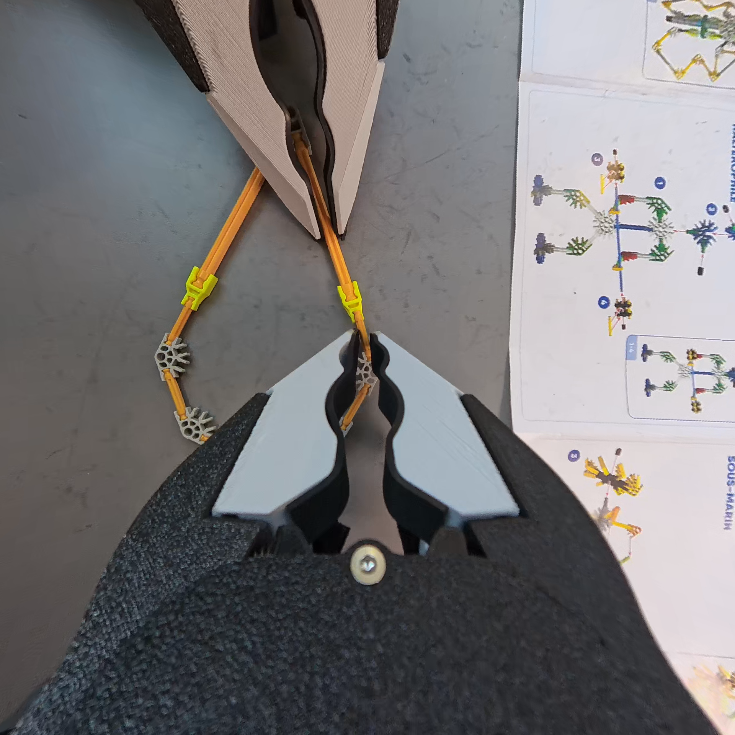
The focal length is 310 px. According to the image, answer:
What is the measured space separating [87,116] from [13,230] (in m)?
0.066

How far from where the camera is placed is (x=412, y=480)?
0.070m

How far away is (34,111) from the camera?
148 millimetres

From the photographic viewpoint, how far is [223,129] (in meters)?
0.155

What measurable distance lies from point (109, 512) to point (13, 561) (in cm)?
4.7

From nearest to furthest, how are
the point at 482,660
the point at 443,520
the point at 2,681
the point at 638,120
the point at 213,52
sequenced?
the point at 482,660 → the point at 443,520 → the point at 213,52 → the point at 2,681 → the point at 638,120

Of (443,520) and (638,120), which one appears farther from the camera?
(638,120)

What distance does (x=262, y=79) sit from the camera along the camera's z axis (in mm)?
105

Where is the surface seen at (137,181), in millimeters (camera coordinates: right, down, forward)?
(-113, -91, 151)

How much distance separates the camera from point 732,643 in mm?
162

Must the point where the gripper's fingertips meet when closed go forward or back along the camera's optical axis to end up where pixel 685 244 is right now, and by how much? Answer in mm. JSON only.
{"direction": "forward", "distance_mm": 19}

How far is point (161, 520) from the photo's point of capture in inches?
2.44

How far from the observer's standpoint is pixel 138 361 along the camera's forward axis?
0.150 metres

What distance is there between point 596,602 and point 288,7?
0.849 feet

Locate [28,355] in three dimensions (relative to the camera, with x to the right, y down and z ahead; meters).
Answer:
(-0.161, -0.006, 0.146)

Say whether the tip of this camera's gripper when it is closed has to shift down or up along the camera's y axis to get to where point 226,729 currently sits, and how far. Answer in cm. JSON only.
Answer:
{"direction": "down", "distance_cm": 5.8}

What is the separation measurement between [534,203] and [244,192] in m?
0.151

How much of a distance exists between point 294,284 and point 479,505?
0.429ft

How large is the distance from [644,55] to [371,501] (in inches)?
11.21

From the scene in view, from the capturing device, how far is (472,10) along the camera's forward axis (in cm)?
16.5

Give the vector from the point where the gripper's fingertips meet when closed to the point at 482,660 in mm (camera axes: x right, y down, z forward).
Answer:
(16, 54, -111)

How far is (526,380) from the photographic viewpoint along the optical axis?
6.45 inches

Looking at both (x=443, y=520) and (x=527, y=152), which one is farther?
(x=527, y=152)

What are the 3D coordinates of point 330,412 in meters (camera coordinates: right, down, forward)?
(-0.011, 0.013, 0.090)

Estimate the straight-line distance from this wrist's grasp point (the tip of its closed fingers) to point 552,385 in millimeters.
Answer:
103

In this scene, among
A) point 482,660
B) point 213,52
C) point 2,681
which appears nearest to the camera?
point 482,660

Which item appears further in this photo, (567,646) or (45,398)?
(45,398)
